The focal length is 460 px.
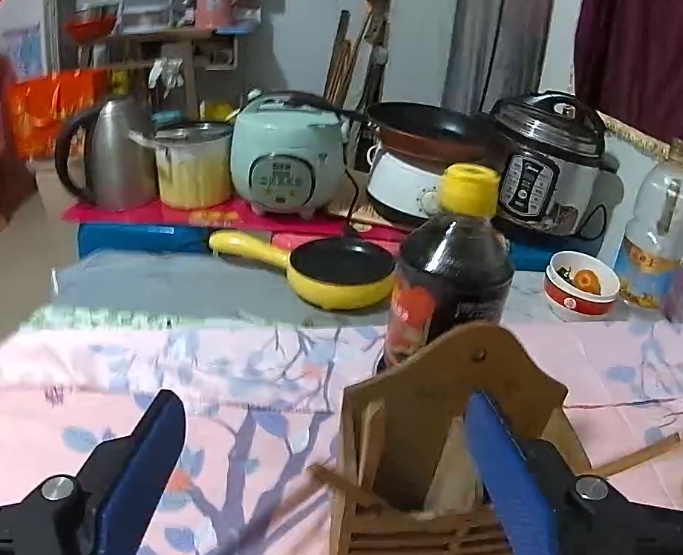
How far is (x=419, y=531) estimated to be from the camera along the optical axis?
0.746 ft

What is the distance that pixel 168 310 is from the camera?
575 millimetres

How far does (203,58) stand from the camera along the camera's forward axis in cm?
178.6

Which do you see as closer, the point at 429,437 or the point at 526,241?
the point at 429,437

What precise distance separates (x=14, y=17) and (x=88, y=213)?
1.644 metres

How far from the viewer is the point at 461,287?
0.848 ft

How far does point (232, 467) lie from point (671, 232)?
70.9 centimetres

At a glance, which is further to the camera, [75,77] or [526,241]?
[75,77]

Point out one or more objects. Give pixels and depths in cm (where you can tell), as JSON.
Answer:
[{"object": "wooden chopstick holder", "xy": [430, 486]}, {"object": "dark sauce bottle", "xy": [448, 278], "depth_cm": 26.0}]

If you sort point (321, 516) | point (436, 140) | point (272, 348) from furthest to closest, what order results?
1. point (436, 140)
2. point (272, 348)
3. point (321, 516)

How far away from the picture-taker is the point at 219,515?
1.025 ft

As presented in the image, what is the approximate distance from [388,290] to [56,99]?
162.8 centimetres

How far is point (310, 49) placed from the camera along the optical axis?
2.089 m

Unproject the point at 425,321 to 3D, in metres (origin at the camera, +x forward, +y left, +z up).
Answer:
(0.267, -0.050, -0.026)

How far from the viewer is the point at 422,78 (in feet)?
6.637

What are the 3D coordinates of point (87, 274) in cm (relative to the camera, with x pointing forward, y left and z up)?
(64.4, 40.2, 0.5)

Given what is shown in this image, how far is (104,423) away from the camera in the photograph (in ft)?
1.251

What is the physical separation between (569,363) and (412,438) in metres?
0.338
